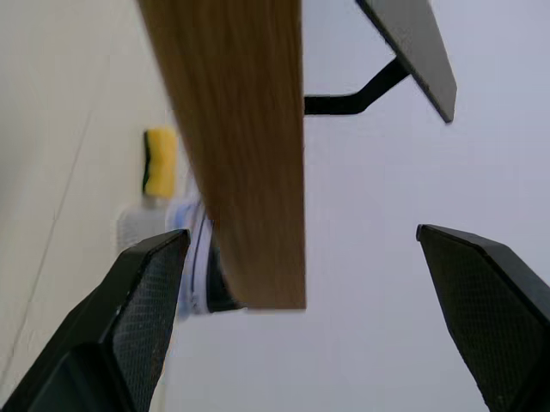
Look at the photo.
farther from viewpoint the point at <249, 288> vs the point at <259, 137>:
The point at <249, 288>
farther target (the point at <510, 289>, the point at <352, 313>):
The point at <352, 313>
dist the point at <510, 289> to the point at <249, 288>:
9 centimeters
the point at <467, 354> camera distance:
8 centimeters
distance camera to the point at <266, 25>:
7 centimeters
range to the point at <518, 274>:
7 centimeters
